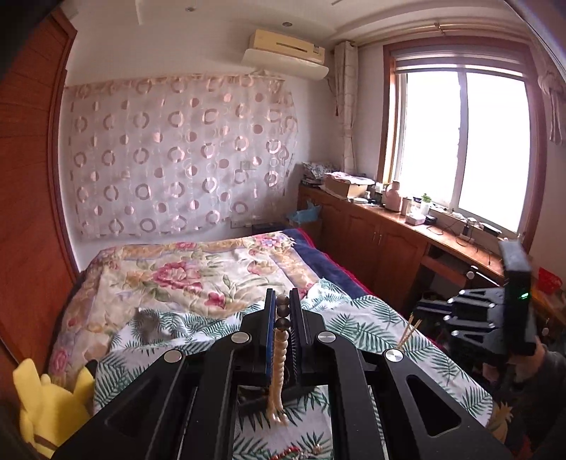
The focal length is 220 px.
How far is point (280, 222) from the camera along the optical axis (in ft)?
7.660

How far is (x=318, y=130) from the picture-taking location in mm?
2186

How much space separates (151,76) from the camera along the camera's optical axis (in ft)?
4.053

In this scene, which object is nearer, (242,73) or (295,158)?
(242,73)

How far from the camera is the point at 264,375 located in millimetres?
65

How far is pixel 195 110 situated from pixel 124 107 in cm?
67.8

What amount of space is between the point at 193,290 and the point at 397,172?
1986 millimetres

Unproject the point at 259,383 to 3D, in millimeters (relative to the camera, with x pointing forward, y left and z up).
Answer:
(65, 8, -51)

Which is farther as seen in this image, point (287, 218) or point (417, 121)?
point (287, 218)

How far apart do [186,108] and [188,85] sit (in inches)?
8.84

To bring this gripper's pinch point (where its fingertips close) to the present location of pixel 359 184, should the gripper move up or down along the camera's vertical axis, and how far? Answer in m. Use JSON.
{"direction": "up", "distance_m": 0.530}

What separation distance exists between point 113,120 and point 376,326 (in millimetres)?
2241

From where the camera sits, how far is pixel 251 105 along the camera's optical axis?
69.81 inches

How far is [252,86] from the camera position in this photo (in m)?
1.691

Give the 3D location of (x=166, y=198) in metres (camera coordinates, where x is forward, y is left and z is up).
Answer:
(1.778, 1.067, 0.390)

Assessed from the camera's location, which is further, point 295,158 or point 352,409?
point 295,158

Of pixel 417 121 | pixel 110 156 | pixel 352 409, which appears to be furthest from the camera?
pixel 417 121

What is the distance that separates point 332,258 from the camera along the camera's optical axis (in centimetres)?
201.4

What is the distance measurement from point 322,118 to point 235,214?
1444mm

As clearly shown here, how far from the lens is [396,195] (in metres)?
1.552

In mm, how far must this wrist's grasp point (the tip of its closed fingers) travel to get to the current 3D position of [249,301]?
837

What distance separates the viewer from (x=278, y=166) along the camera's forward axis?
2.145 metres

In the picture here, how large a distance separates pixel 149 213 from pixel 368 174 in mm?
2157

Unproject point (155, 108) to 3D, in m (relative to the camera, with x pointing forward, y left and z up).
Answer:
(1.397, 1.104, 1.151)

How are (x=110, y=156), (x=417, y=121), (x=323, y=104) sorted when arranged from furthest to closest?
(x=323, y=104)
(x=417, y=121)
(x=110, y=156)

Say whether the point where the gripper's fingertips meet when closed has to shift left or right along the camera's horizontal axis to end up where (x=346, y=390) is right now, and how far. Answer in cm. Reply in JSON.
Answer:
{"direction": "right", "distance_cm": 2.0}

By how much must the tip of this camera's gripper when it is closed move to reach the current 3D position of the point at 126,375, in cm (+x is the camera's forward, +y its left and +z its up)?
(13.1, 28.4, -21.2)
